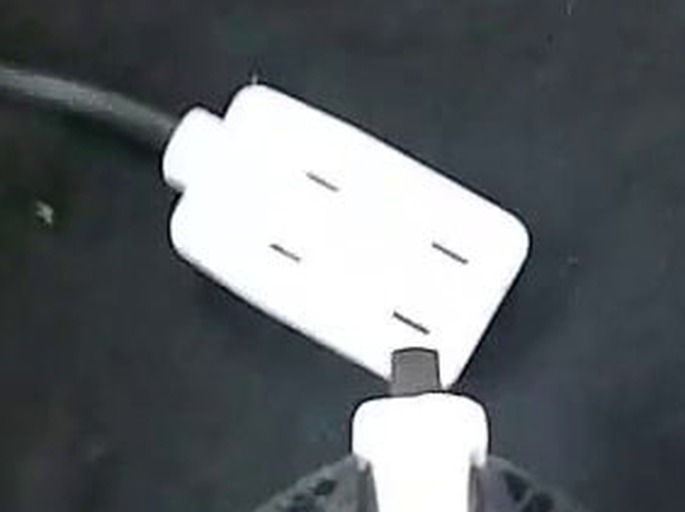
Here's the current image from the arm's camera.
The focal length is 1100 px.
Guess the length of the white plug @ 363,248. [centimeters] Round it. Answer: 6 cm
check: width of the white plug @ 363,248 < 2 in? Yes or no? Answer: yes
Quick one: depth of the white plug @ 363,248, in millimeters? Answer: 164 mm
